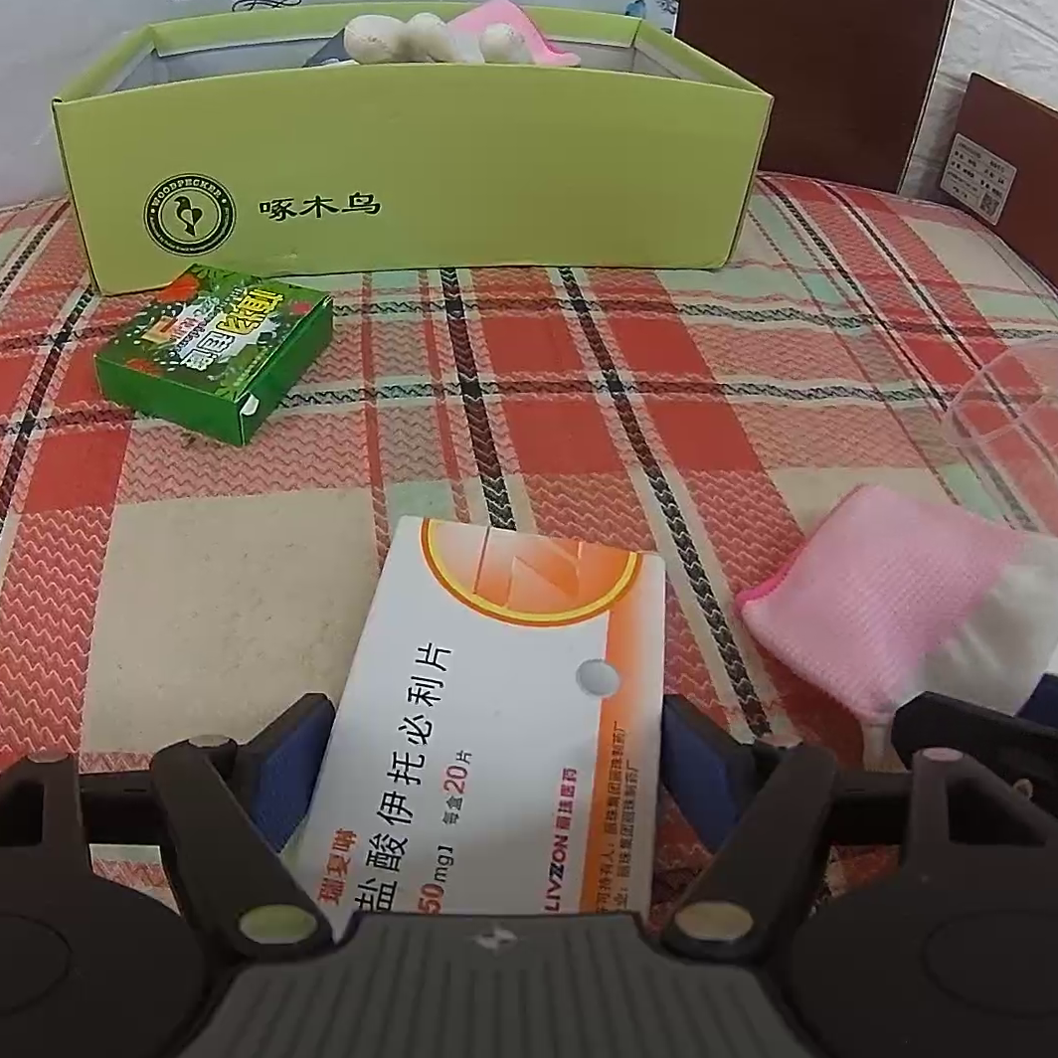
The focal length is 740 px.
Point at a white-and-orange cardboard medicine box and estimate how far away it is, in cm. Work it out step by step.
Position in the image: (505, 702)
Edges: (335, 720), (659, 739)
Apparent span = sqrt((659 - 335)^2 + (739 - 720)^2) = 325 px
Actual span: about 6.1 cm
Distance from the camera = focal length * actual span / apparent span = 740 * 6.1 / 325 = 13.9 cm
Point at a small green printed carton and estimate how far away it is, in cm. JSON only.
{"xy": [212, 349], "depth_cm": 21.8}
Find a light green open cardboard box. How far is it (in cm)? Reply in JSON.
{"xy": [406, 185], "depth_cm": 25.8}
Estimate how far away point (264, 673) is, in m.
0.169
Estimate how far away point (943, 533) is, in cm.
17.0
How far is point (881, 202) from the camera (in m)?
0.407
